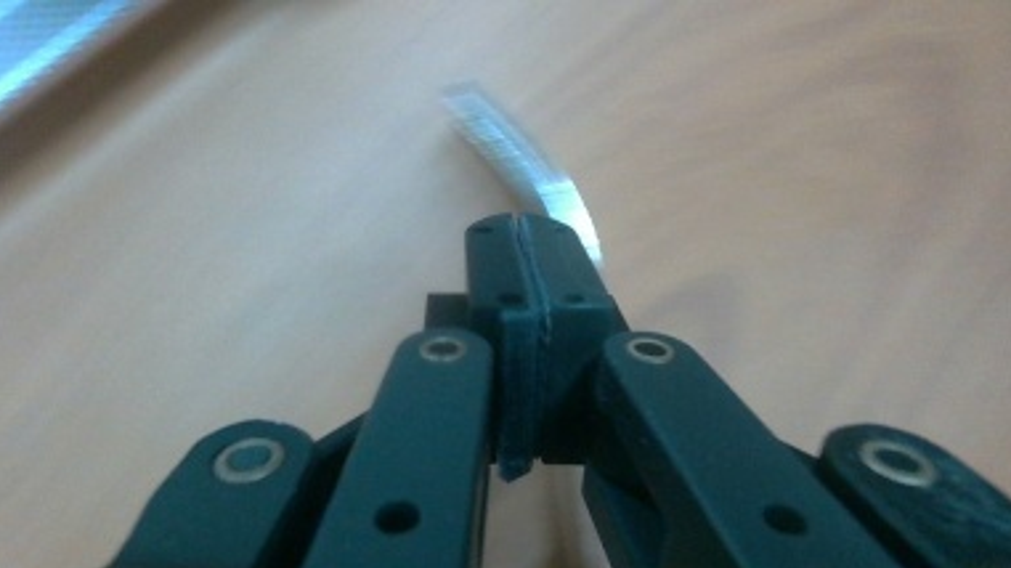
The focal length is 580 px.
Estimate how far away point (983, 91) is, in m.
0.153
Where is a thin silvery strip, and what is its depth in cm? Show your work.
Position in the image: (524, 165)
Edges: (445, 90), (599, 244)
Span in pixels = √((599 − 445)² + (244 − 90)²) = 218 px
Real span ≈ 4.8 cm
Depth = focal length × real span / span in pixels = 580 × 4.8 / 218 = 12.8 cm
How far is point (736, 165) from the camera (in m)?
0.136
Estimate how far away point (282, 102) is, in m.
0.119
